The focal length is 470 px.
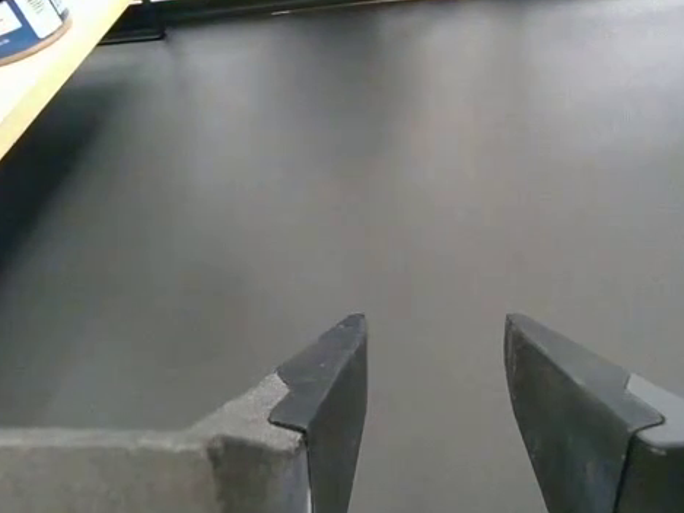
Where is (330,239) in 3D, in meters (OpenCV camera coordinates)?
(-0.005, -0.008, 0.221)

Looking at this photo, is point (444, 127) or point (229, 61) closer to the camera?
point (444, 127)

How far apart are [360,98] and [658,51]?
0.18 meters

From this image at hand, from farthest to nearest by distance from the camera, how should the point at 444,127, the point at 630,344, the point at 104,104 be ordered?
the point at 104,104
the point at 444,127
the point at 630,344

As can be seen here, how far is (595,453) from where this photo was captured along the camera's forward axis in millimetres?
63

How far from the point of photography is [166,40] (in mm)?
381

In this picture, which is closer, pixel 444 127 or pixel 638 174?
pixel 638 174

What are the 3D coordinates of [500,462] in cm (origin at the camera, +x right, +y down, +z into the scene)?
(5.1, 6.6, 14.6)

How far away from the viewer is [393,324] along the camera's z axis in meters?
0.19

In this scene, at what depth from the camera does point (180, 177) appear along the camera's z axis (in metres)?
0.27

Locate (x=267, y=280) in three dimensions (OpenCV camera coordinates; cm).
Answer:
(-3.2, 1.1, 21.3)

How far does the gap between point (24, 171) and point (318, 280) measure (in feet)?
0.69

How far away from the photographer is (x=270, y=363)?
0.19 meters

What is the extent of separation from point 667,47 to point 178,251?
0.30m

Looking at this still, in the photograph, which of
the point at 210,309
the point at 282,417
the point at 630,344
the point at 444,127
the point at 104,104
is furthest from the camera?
the point at 104,104

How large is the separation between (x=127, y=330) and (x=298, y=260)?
7.7cm

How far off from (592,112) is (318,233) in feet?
0.53

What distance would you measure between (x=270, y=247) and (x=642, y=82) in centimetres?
22.6

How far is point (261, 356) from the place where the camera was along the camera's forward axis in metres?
0.19

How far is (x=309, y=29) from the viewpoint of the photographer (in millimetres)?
352

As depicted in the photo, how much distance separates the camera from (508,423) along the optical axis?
6.02 inches

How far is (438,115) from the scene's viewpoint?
264 millimetres

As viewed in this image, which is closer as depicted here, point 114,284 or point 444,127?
point 114,284
